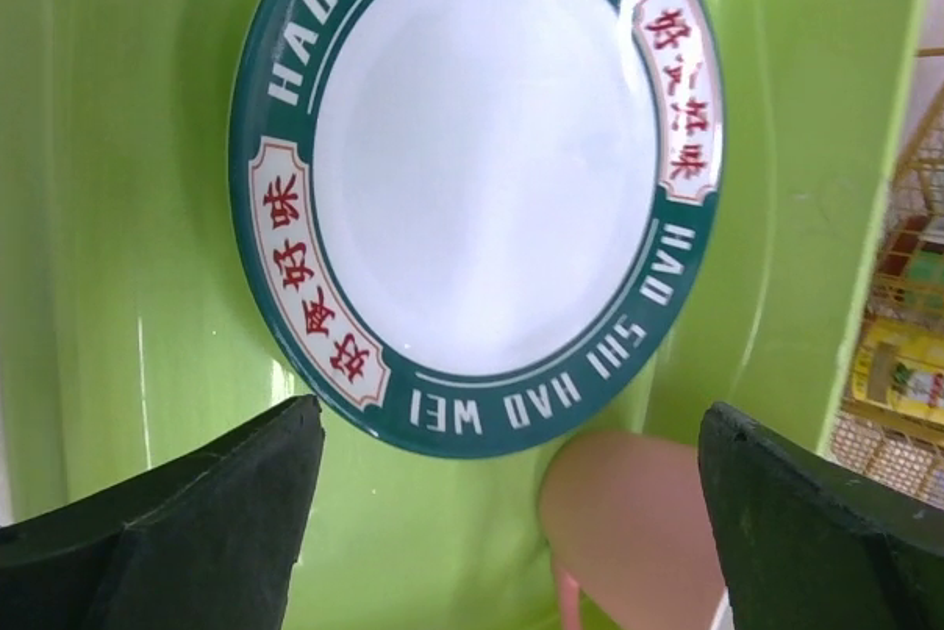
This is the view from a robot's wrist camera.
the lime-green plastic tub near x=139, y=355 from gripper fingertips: 4.4 inches
